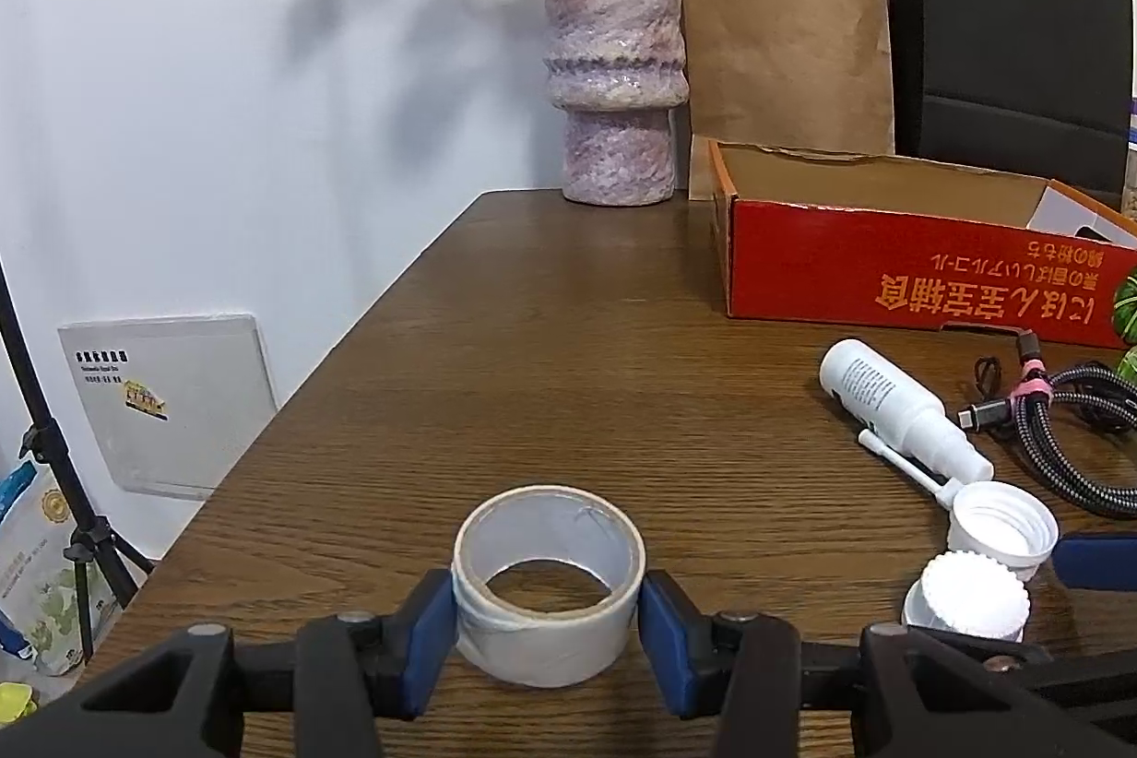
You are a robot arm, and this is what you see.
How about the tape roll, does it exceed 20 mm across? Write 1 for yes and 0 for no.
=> 1
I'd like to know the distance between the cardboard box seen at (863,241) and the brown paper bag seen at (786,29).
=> 348 mm
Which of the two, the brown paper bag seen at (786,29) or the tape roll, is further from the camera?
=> the brown paper bag
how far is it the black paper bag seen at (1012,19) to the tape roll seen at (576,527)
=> 649 mm
